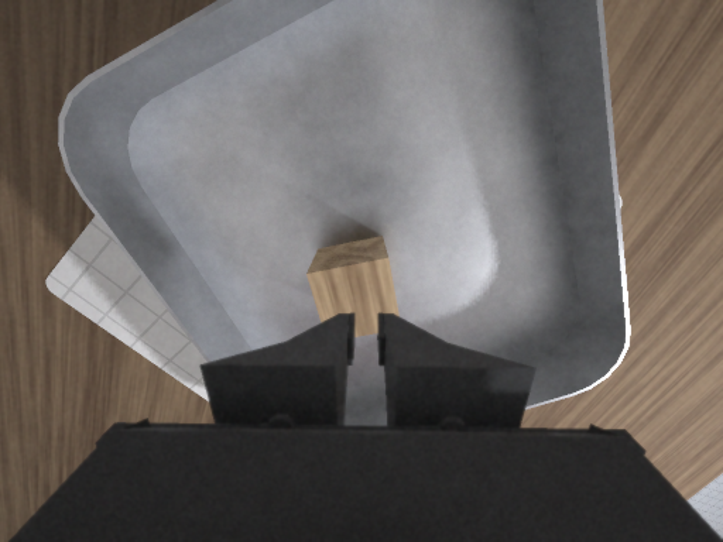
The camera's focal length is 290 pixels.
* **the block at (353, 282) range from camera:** 17.8 cm.
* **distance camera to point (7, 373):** 27.2 cm.
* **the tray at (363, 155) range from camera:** 19.8 cm.
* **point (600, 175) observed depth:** 16.8 cm.
